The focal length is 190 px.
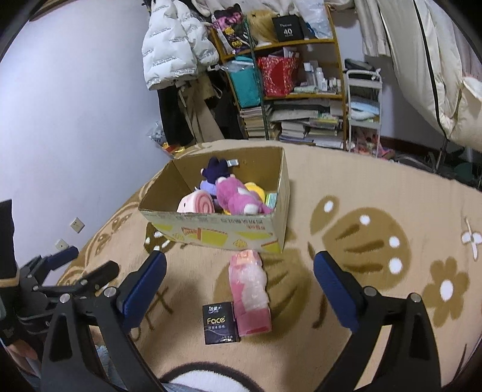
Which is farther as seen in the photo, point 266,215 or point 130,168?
point 130,168

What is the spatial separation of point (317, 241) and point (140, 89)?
1481 mm

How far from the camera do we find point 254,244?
28.3 centimetres

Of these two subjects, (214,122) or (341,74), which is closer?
(341,74)

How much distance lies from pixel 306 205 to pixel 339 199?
0.071 m

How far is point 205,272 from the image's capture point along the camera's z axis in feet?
1.008

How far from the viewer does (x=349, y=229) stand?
28.0 centimetres

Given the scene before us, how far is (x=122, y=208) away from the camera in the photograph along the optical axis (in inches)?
22.14

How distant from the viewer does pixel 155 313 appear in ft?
0.866

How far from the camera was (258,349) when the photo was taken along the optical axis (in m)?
0.196

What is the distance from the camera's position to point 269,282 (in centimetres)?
26.6

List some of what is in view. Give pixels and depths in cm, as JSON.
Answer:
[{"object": "cardboard box", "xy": [210, 232], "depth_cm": 28.8}, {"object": "pink wrapped soft pack", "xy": [249, 289], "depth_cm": 24.5}, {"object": "pink roll-shaped plush", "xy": [197, 205], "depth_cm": 31.2}, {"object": "crowded wooden shelf", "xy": [301, 96], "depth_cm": 90.7}, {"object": "rug", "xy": [376, 211], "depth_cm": 28.2}, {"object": "magenta plush", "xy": [235, 198], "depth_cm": 25.8}]

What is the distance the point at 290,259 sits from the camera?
281 mm

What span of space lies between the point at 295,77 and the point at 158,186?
102.5cm

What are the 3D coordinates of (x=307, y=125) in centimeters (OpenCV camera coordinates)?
(42.0, -46.6, 105.3)

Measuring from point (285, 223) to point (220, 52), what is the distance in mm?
1113

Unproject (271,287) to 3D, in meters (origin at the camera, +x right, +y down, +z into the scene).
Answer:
(0.049, 0.132, 0.259)

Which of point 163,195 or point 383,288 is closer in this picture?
point 383,288
